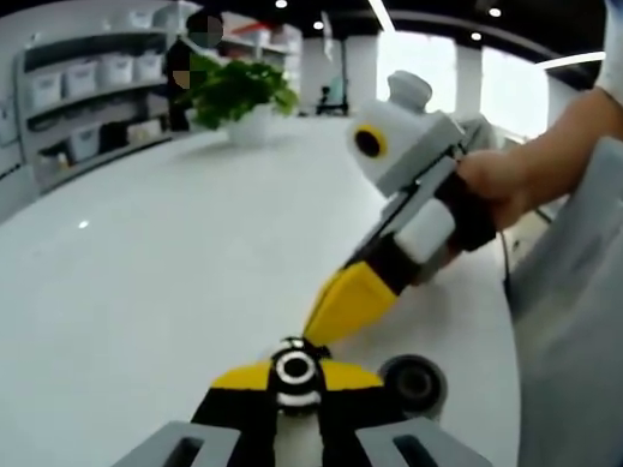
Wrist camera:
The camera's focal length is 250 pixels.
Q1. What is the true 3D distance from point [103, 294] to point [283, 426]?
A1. 204 millimeters

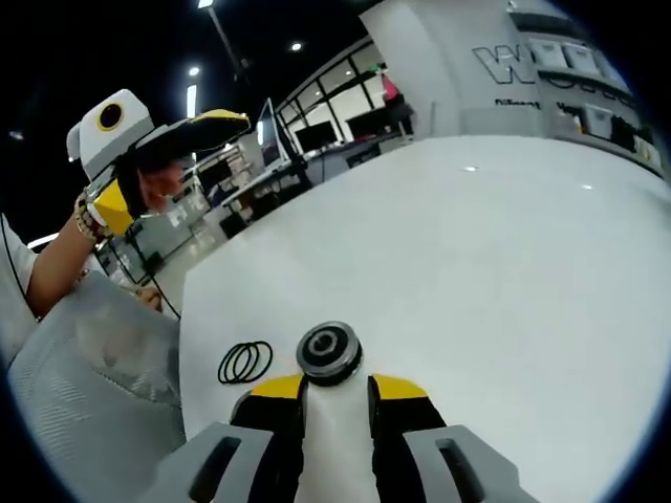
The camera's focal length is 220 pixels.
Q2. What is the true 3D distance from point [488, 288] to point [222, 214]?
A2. 3789 millimeters

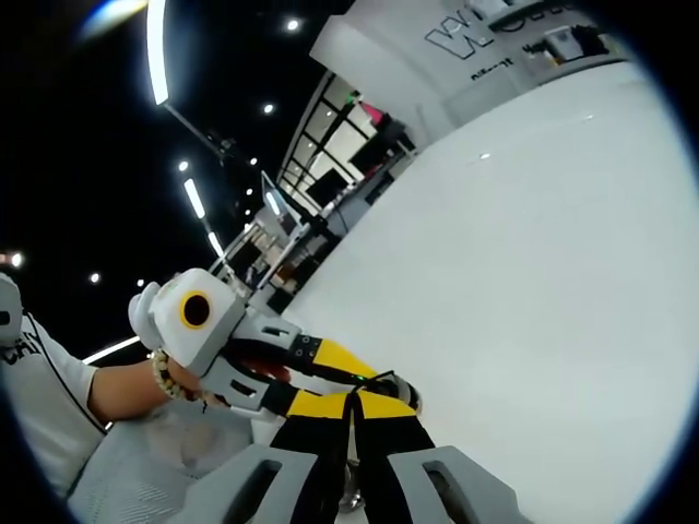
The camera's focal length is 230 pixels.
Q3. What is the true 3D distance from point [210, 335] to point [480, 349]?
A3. 180 millimeters

